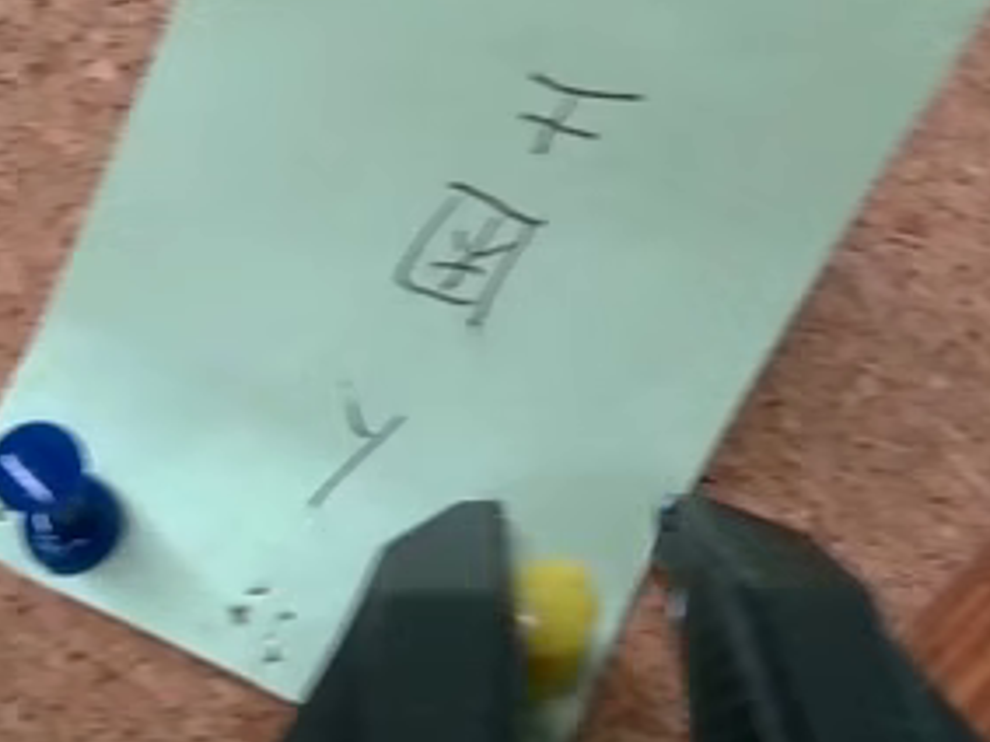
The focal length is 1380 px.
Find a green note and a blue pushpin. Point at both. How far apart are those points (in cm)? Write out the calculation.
Green note: pixel (571, 15), depth ≈ 9.8 cm
Blue pushpin: pixel (40, 481), depth ≈ 9.3 cm
Gap across the image ≈ 4.9 cm
Depth gap = 9.8 - 9.3 = 0.5 cm
Total distance = √(gap across the image² + depth gap²) = √(4.9² + 0.5²) = 4.9 cm
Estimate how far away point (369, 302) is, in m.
0.11
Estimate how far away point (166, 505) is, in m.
0.11
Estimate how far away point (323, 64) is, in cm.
10.2
